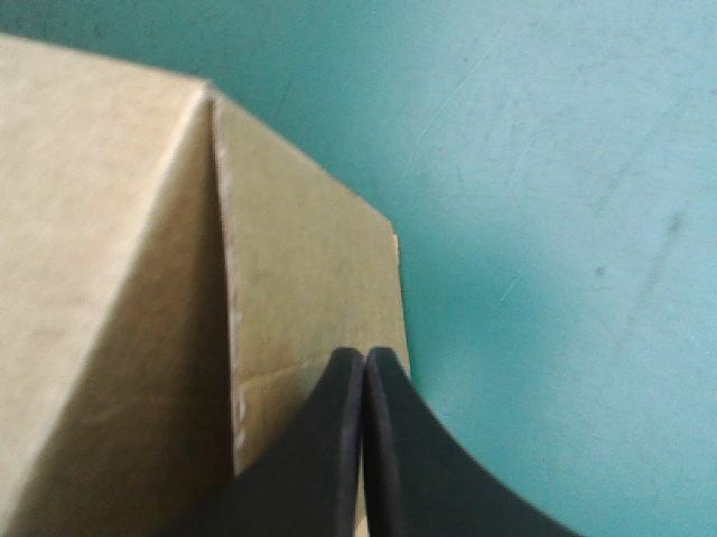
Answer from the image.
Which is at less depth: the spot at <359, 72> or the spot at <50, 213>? the spot at <50, 213>
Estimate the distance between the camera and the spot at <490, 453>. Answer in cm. about 26.3 cm
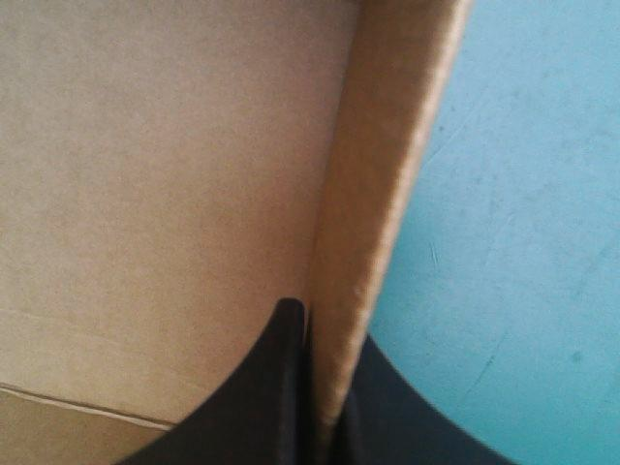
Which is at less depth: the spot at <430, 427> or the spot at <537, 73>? the spot at <430, 427>
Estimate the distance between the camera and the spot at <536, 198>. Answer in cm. about 20.7 cm
